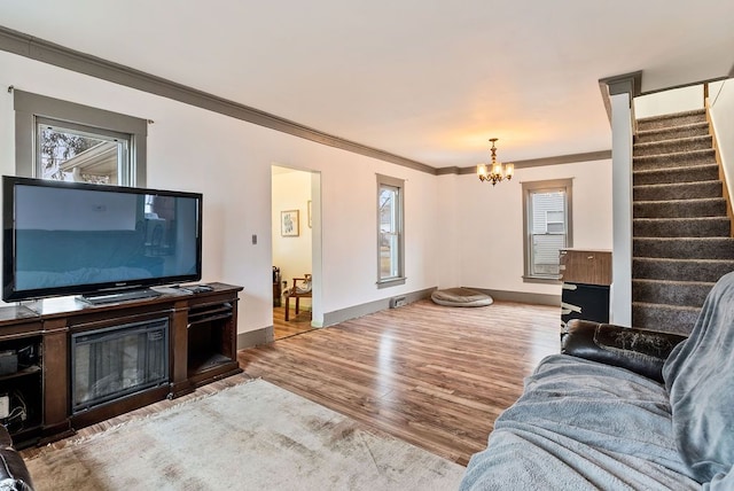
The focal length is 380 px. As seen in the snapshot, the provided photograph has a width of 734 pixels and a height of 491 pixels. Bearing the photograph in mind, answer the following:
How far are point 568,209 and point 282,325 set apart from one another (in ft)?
16.2

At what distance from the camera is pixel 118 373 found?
2561 mm

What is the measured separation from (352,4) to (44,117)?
89.4 inches

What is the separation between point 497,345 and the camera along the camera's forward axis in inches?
160

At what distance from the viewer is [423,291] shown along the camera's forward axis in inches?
276

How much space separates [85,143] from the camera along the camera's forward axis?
115 inches

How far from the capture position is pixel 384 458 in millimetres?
2014

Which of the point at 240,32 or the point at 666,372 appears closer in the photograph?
the point at 666,372

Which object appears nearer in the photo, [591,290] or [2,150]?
[2,150]

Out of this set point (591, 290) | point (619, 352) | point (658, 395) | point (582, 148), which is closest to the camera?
point (658, 395)

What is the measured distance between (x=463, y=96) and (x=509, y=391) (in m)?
2.63

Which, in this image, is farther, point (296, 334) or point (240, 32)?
point (296, 334)

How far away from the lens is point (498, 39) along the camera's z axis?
8.43ft

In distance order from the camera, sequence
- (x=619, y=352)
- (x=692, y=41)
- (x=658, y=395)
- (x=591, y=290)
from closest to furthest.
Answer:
(x=658, y=395) → (x=619, y=352) → (x=692, y=41) → (x=591, y=290)

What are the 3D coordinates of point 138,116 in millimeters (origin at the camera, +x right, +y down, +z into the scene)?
(-1861, -1049, 3078)

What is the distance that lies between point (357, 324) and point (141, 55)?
3691mm

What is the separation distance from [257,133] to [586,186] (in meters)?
5.13

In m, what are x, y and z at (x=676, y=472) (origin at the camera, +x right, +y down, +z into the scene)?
(0.88, 0.65, 1.08)

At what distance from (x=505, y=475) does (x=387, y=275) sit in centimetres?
527

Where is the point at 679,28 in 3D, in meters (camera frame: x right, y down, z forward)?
(2.03, -1.41, 2.46)

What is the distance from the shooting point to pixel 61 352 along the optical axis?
2238mm

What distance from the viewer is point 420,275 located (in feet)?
22.7

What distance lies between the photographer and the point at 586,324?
2.10m
